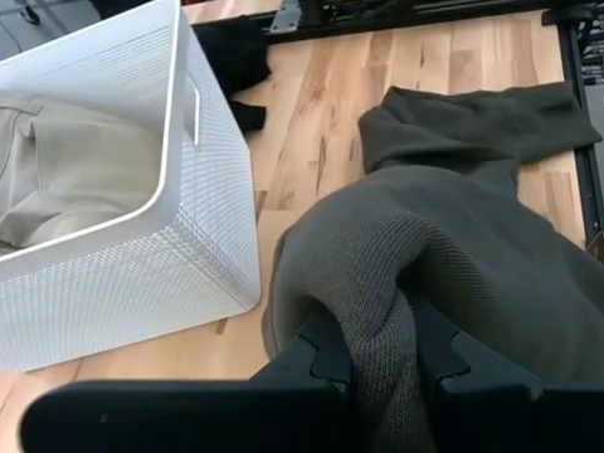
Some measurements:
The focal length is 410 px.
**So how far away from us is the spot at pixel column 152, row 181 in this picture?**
I'd say 42.8 cm.

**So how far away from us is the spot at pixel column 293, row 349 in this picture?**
I'd say 6.9 cm.

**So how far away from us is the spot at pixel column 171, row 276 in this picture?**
I'd say 36.0 cm.

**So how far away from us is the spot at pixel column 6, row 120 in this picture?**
I'd say 45.6 cm.

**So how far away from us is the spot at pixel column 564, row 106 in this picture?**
I'd say 46.6 cm.

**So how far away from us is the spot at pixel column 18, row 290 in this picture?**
I'd say 33.4 cm.

